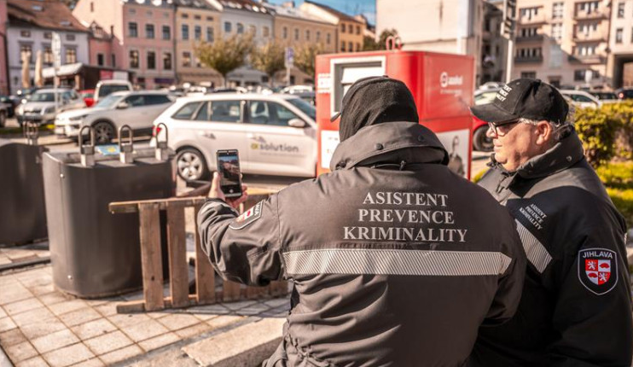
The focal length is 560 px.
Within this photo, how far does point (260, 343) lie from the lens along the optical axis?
393cm

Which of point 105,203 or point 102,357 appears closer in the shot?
point 102,357

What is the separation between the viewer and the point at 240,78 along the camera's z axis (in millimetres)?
61594

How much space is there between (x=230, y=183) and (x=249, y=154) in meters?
7.86

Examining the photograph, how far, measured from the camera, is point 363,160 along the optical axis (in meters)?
1.72

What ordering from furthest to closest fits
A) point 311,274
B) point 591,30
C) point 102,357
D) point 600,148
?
point 591,30
point 600,148
point 102,357
point 311,274

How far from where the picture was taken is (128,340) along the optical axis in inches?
159

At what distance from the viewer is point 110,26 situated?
5625cm

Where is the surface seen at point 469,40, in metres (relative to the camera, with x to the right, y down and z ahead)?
(6.44, -6.01, 23.56)

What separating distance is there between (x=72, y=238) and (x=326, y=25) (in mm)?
69003

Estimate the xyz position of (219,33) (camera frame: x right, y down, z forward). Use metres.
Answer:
(-9.45, -14.61, 54.66)

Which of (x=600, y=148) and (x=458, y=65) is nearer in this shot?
(x=458, y=65)

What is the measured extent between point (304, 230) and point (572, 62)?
75.8 metres

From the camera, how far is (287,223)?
5.64ft

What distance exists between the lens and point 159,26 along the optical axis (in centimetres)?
5691

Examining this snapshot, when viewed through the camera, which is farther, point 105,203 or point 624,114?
point 624,114

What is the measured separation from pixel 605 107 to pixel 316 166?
5.90 m

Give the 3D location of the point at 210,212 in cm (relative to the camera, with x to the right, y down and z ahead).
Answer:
(-41, 11, 214)

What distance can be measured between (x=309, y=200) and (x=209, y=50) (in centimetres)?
4810

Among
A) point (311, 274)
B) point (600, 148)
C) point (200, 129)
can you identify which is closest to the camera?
point (311, 274)

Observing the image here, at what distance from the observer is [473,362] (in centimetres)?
222

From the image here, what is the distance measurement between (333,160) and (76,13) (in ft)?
226

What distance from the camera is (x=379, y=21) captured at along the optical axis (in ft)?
118
